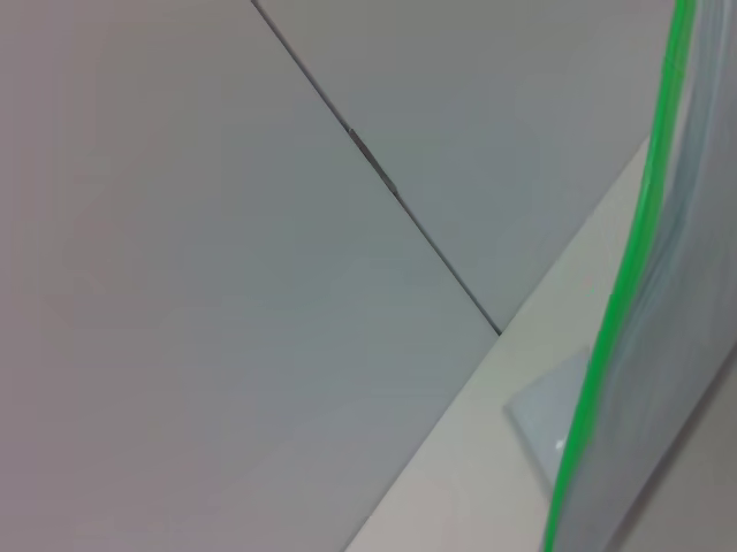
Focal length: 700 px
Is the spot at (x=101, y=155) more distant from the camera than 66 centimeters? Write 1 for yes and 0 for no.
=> 0
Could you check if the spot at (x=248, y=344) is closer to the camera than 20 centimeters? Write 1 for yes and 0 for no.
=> 0
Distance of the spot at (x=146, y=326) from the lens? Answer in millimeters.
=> 395
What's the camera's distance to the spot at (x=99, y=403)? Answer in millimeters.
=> 386
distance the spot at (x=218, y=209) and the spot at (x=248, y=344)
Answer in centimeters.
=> 8.5
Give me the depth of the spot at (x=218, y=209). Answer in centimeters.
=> 41.0
